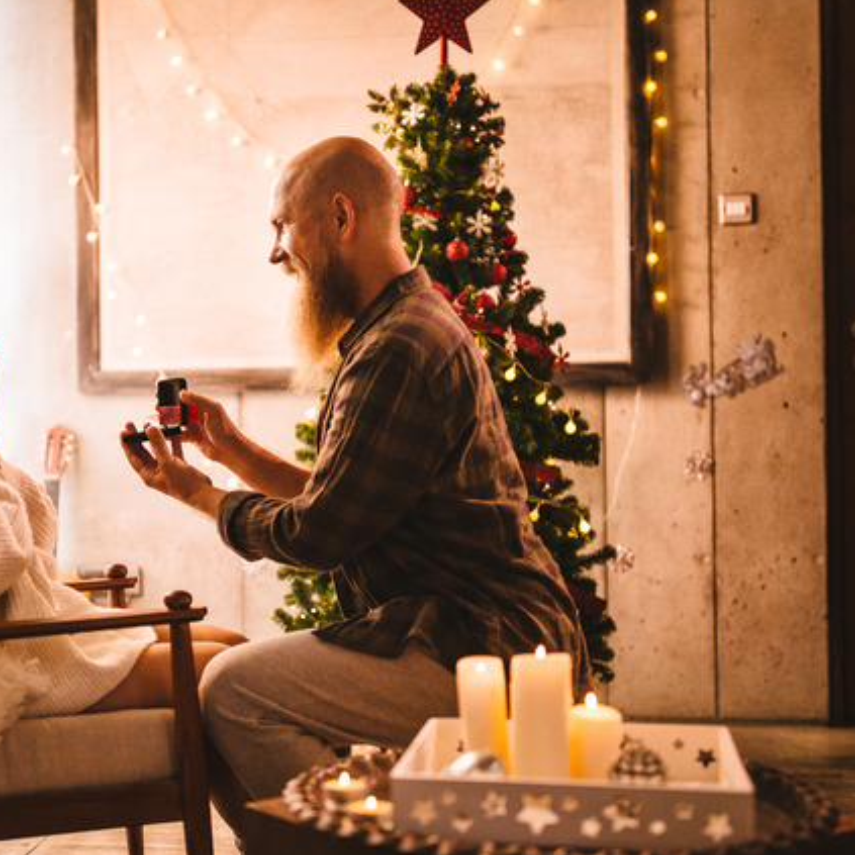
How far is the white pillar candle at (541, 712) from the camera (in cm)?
140.2
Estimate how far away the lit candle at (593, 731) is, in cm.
144.4
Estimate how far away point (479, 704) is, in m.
1.462
